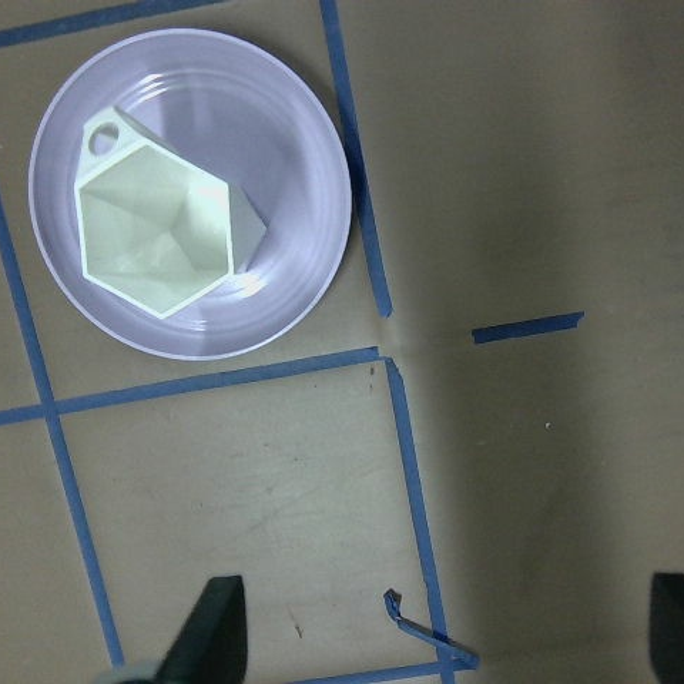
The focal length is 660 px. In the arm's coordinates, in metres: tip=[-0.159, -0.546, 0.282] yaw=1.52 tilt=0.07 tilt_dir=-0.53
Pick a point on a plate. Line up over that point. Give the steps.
Plate: pixel (289, 262)
Going straight down, the gripper lands at: (432, 357)
Gap right in the image ≈ -0.093 m
Gap up in the image ≈ 0.064 m
Image right, in the arm's axes = (cos(yaw), sin(yaw)) = (cos(1.52), sin(1.52)) = (0.051, 0.999)
Image up, in the arm's axes = (-sin(yaw), cos(yaw)) = (-0.999, 0.051)
Move = gap right * image right + gap up * image up = -0.093 * (0.051, 0.999) + 0.064 * (-0.999, 0.051) = (-0.069, -0.090) m
New position = tip + move = (-0.159, -0.546) + (-0.069, -0.090) = (-0.228, -0.636) m
Distance to move = sqrt((-0.069)^2 + (-0.090)^2) = 0.113 m
Lined up before the move (within 0.02 m)? 0.113 >= 0.02, so no
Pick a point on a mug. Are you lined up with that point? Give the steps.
Mug: pixel (156, 235)
Going straight down, the gripper lands at: (432, 357)
Gap right in the image ≈ -0.171 m
Gap up in the image ≈ 0.083 m
Image right, in the arm's axes = (cos(yaw), sin(yaw)) = (cos(1.52), sin(1.52)) = (0.051, 0.999)
Image up, in the arm's axes = (-sin(yaw), cos(yaw)) = (-0.999, 0.051)
Move = gap right * image right + gap up * image up = -0.171 * (0.051, 0.999) + 0.083 * (-0.999, 0.051) = (-0.092, -0.167) m
New position = tip + move = (-0.159, -0.546) + (-0.092, -0.167) = (-0.251, -0.713) m
Distance to move = sqrt((-0.092)^2 + (-0.167)^2) = 0.191 m
Lined up (within 0.02 m)? 0.191 >= 0.02, so no
